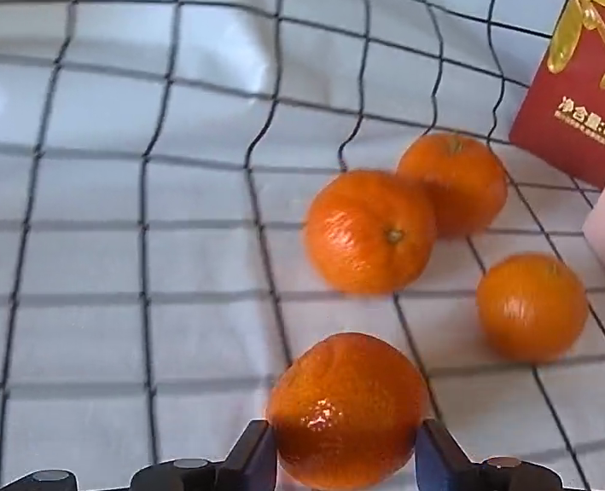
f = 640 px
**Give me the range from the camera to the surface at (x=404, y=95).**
roughly 315mm

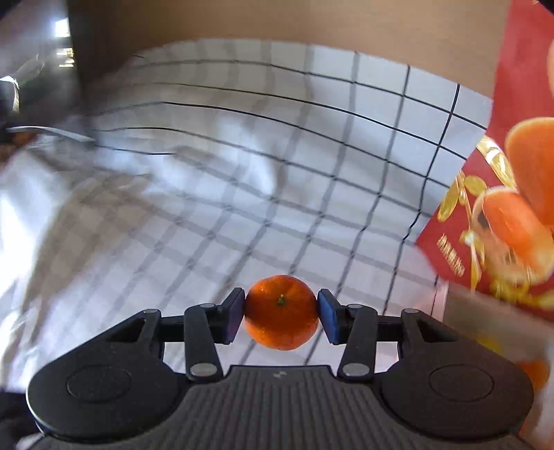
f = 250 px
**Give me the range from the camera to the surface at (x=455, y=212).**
roughly 184mm

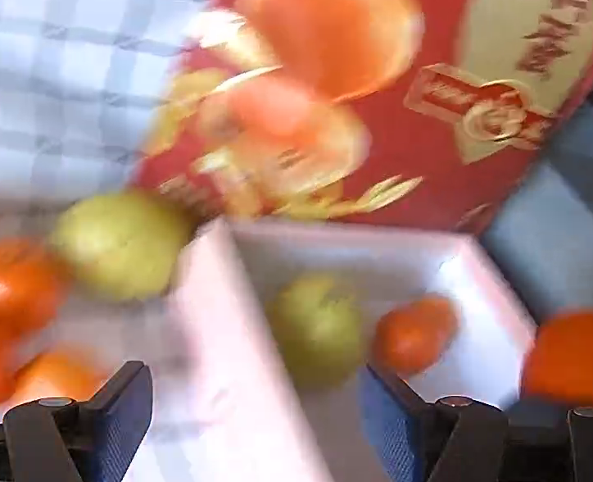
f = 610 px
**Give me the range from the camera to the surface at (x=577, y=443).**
roughly 83mm

